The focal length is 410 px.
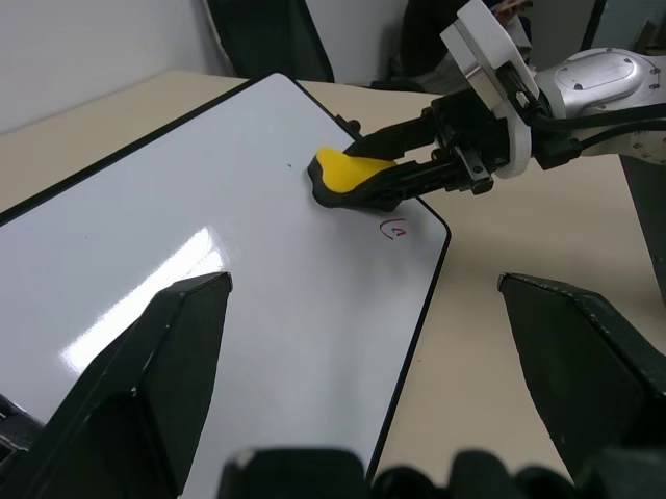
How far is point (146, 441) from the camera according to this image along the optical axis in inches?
2.44

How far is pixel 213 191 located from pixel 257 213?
0.027 meters

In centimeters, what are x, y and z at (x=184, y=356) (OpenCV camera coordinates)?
(-2.6, 1.8, 7.2)

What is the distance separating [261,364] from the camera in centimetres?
18.8

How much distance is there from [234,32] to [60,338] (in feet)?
2.796

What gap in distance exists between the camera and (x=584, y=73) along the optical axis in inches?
9.68

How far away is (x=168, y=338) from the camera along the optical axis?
0.066 meters

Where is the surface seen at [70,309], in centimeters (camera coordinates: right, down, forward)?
(-9.8, 2.1, 15.1)

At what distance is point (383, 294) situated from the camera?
0.258m

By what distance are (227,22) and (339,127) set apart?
65.8 cm

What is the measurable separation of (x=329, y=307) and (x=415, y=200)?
0.487 ft

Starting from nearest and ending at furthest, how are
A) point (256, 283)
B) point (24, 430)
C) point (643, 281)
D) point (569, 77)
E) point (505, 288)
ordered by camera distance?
point (505, 288)
point (24, 430)
point (256, 283)
point (569, 77)
point (643, 281)

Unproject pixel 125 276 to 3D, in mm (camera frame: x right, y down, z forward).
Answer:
(-86, 10, 170)

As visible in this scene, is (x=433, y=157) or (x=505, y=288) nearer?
(x=505, y=288)

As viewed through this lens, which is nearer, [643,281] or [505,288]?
[505,288]

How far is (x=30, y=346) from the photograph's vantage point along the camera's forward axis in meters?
0.138

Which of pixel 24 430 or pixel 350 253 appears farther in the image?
pixel 350 253

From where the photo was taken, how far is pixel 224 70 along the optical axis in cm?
89.2

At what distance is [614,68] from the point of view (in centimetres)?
24.4

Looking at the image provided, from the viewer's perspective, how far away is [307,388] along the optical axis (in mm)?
196

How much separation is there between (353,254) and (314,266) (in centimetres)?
3.5

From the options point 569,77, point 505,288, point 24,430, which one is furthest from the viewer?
point 569,77

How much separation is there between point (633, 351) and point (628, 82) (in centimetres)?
24.6
